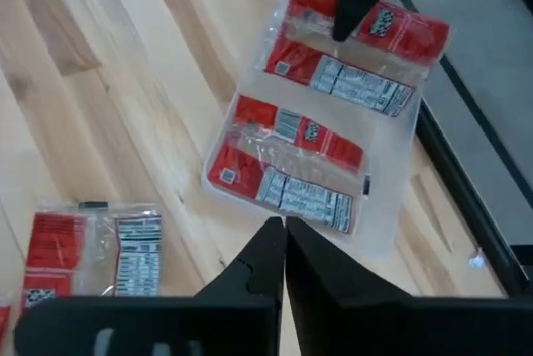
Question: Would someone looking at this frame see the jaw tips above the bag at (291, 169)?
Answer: No.

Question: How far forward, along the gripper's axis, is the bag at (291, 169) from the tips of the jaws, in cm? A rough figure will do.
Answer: Roughly 24 cm.

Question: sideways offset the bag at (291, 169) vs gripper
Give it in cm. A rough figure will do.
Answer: Maybe 3 cm right.

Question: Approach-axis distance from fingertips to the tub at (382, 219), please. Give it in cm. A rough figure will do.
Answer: Looks like 24 cm.

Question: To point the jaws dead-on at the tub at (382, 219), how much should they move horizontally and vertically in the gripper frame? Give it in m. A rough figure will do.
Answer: Go 0.14 m right and 0.13 m down.

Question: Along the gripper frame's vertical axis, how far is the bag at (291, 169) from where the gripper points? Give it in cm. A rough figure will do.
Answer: The gripper should go 6 cm down.

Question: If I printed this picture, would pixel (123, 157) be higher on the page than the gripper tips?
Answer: Yes.

